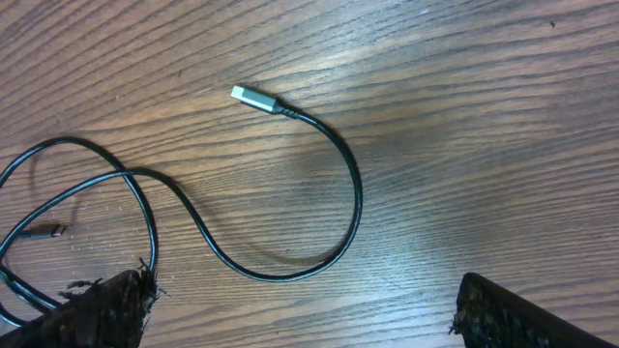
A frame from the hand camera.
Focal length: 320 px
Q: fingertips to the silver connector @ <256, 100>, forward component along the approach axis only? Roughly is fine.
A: approx. 5 in
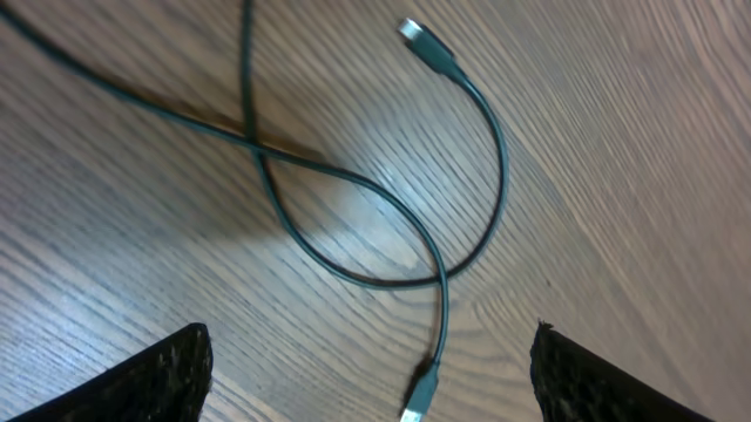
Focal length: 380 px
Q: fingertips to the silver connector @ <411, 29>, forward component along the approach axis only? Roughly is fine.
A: approx. 5 in
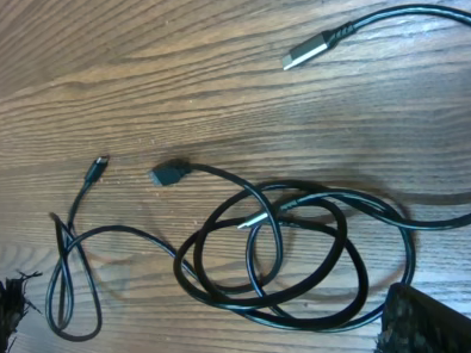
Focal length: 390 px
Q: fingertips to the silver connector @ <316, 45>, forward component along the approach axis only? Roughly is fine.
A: approx. 6 in
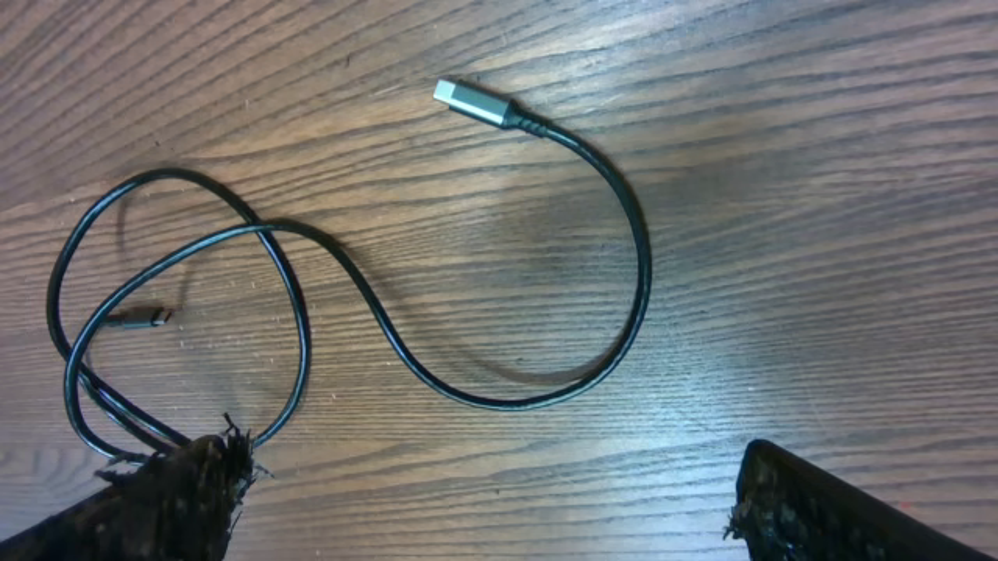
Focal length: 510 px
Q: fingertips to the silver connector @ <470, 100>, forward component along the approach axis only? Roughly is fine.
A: approx. 5 in
